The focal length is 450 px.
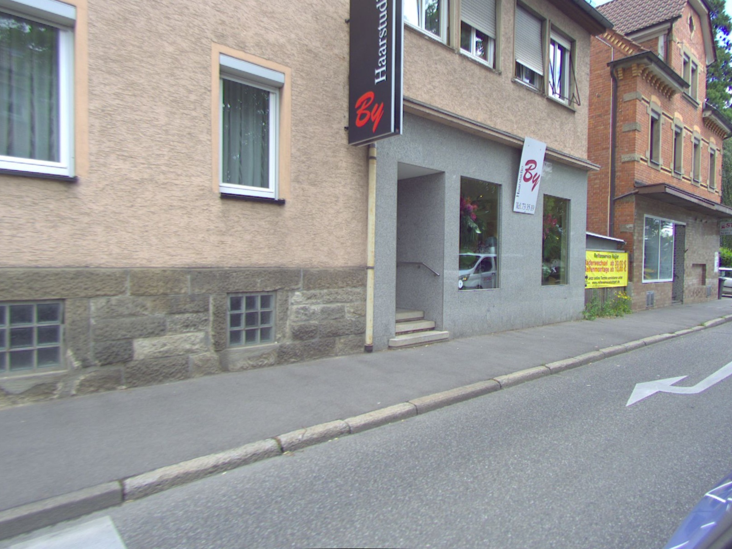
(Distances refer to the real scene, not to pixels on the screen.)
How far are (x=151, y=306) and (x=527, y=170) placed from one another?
25.9 feet

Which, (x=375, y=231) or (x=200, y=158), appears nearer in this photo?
(x=200, y=158)

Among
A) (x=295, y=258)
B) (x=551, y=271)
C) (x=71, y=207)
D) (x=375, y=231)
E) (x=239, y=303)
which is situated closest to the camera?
(x=71, y=207)

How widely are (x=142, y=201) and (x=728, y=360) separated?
9308 millimetres

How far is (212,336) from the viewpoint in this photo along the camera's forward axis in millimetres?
5359

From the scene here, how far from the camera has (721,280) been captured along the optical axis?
21422mm

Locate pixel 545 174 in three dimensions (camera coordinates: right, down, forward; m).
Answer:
(4.10, -2.21, 10.50)

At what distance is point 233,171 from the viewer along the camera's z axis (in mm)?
6129

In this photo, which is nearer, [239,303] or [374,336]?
[239,303]

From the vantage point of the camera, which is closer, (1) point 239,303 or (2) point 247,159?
(1) point 239,303

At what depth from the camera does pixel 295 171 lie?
19.8ft

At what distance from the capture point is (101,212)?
4581mm

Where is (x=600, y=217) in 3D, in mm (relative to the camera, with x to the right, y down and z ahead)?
(7738, -1813, 15205)

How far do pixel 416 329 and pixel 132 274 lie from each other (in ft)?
15.6

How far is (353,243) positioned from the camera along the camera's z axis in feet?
22.3

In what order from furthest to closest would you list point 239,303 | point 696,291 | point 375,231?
point 696,291 → point 375,231 → point 239,303

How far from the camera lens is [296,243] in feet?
20.1

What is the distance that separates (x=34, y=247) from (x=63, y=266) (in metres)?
0.28

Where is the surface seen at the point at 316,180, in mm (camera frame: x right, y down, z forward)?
(-698, -1267, 6303)

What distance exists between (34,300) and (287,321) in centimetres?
280

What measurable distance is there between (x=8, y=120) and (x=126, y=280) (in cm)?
196

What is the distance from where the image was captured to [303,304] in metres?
6.18

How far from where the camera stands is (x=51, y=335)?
429 cm
